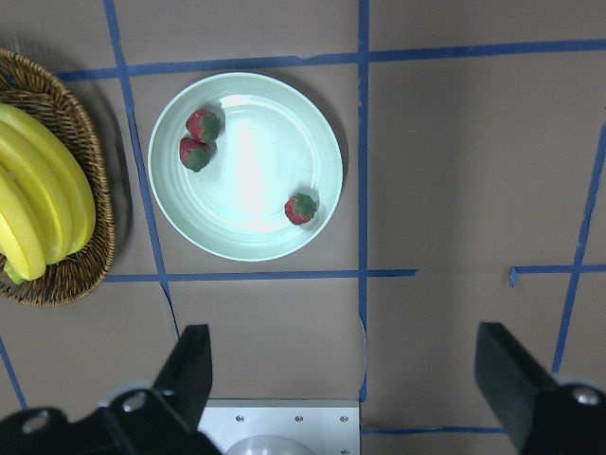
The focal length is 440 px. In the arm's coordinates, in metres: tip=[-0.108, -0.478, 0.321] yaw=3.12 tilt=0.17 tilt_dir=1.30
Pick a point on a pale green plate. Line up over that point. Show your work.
Pale green plate: pixel (276, 152)
Spot straight below the gripper: (341, 155)
Offset right in the picture ≈ -0.067 m
Offset up in the picture ≈ 0.000 m
Picture right, in the arm's axes = (cos(yaw), sin(yaw)) = (cos(3.12), sin(3.12)) = (-1.000, 0.022)
Picture up, in the arm's axes = (-sin(yaw), cos(yaw)) = (-0.022, -1.000)
Move = offset right × picture right + offset up × picture up = -0.067 × (-1.000, 0.022) + 0.000 × (-0.022, -1.000) = (0.067, -0.001) m
New position = tip + move = (-0.108, -0.478) + (0.067, -0.001) = (-0.041, -0.479) m
Length of the move = √(0.067² + (-0.001)²) = 0.067 m
Lined up already (within 0.02 m)? 0.067 ≥ 0.02, so no
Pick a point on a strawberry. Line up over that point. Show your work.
Strawberry: pixel (299, 208)
Spot straight below the gripper: (341, 155)
Offset right in the picture ≈ -0.042 m
Offset up in the picture ≈ -0.052 m
Picture right, in the arm's axes = (cos(yaw), sin(yaw)) = (cos(3.12), sin(3.12)) = (-1.000, 0.022)
Picture up, in the arm's axes = (-sin(yaw), cos(yaw)) = (-0.022, -1.000)
Move = offset right × picture right + offset up × picture up = -0.042 × (-1.000, 0.022) + (-0.052) × (-0.022, -1.000) = (0.043, 0.051) m
New position = tip + move = (-0.108, -0.478) + (0.043, 0.051) = (-0.065, -0.427) m
Length of the move = √(0.043² + 0.051²) = 0.067 m
Lined up already (within 0.02 m)? 0.067 ≥ 0.02, so no
